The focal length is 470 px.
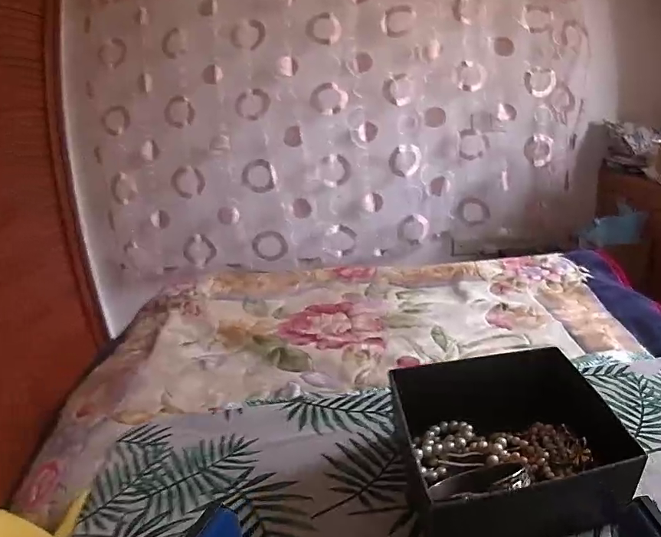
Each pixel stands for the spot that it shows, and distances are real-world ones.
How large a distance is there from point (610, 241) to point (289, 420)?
175.4cm

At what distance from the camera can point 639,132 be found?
179.1 centimetres

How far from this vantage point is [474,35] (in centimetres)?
184.9

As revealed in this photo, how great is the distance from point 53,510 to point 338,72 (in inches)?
72.96

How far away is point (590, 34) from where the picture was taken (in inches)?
71.58

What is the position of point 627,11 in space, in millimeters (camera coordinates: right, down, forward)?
(1329, -1392, 1757)

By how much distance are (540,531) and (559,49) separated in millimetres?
2209

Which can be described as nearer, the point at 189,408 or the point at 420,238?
the point at 189,408

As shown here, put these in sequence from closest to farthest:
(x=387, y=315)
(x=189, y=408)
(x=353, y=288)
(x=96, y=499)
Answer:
(x=96, y=499) < (x=189, y=408) < (x=387, y=315) < (x=353, y=288)

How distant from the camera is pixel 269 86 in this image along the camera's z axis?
1.937m

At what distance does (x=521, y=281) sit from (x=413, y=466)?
117.4 centimetres

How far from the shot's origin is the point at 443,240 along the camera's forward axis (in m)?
2.160

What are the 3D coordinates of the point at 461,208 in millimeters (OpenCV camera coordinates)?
(588, -287, 2110)

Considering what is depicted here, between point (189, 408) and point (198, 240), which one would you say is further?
point (198, 240)

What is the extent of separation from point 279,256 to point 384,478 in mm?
1910

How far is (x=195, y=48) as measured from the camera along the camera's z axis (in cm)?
186.9

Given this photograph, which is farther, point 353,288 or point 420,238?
point 420,238

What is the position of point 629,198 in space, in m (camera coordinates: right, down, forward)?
(1.291, -0.379, 1.791)

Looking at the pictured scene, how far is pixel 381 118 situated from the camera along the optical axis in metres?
1.989

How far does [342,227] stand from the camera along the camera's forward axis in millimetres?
2141

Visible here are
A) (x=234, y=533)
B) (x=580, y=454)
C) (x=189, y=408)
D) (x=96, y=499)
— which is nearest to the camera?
(x=234, y=533)

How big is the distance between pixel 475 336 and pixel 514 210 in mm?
1253

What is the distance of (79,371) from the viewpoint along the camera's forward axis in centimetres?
110.3
